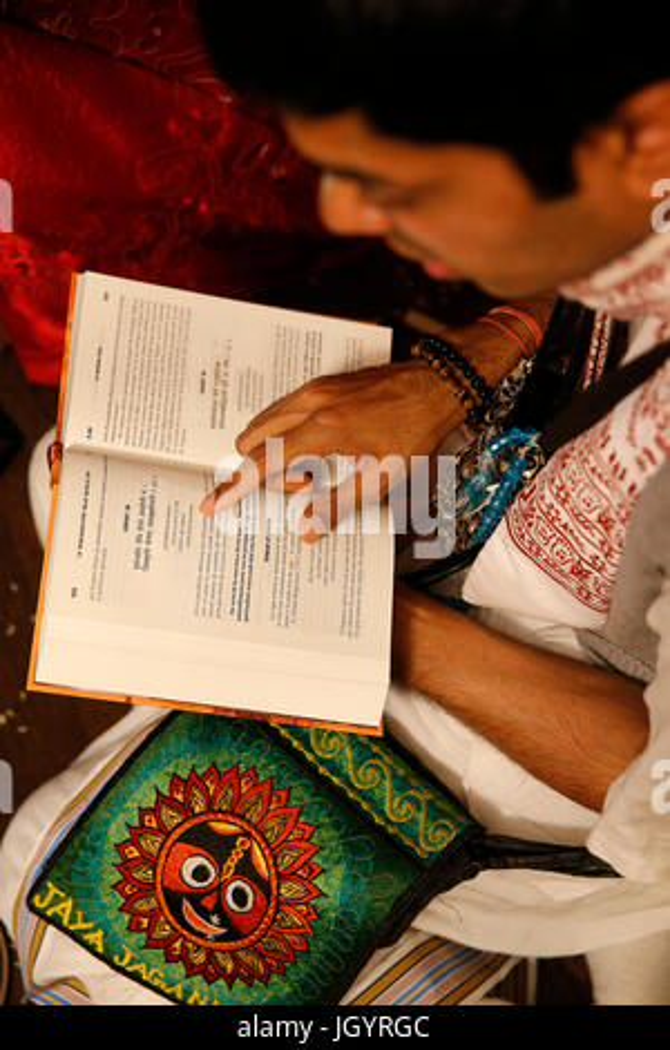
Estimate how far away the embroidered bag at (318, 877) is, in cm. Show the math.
Edge pixels: (83, 815), (611, 874)
True size ≈ 26.8 cm
Size in the image = √((611 − 83)² + (874 − 815)²) = 531 px
Focal length ≈ 2660 px
Depth = focal length × true size ÷ size in the image = 2660 × 26.8 ÷ 531 = 134.3 cm
